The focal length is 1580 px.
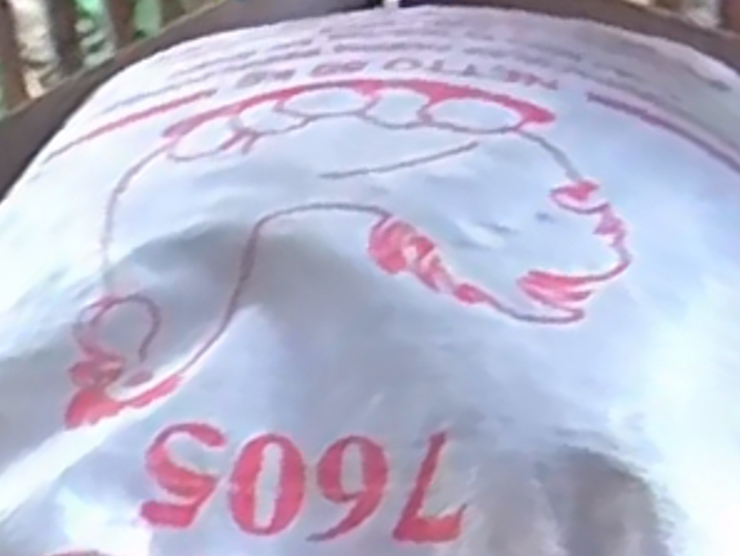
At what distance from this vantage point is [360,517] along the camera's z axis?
63.0 centimetres

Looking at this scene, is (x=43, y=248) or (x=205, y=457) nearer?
(x=205, y=457)

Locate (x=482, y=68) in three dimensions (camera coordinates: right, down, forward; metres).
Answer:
(0.058, -0.109, 0.825)

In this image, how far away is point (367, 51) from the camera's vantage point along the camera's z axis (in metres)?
0.853

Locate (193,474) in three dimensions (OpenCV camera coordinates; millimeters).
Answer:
(-72, 80, 647)

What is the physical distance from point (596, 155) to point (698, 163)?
0.062 meters

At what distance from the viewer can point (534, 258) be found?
2.239 ft

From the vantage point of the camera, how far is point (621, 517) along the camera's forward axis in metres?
0.585

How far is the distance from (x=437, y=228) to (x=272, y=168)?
8.6cm

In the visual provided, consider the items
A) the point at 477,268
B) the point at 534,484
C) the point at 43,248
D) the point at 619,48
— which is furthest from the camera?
the point at 619,48

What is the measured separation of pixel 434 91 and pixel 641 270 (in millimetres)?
169

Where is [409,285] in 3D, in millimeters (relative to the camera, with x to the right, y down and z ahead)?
(17, 3, 675)

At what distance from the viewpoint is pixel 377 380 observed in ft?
2.156

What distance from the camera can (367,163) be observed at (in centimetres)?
73.7

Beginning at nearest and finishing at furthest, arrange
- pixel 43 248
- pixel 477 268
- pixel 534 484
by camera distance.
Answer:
pixel 534 484, pixel 477 268, pixel 43 248

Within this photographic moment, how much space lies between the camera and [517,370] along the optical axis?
2.084 feet

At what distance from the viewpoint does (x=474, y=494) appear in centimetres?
61.1

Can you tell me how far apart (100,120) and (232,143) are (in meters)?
0.146

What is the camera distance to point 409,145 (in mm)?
748

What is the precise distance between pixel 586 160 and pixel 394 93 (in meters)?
0.109

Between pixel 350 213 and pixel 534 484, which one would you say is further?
pixel 350 213

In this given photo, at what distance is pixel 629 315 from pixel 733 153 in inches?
7.66
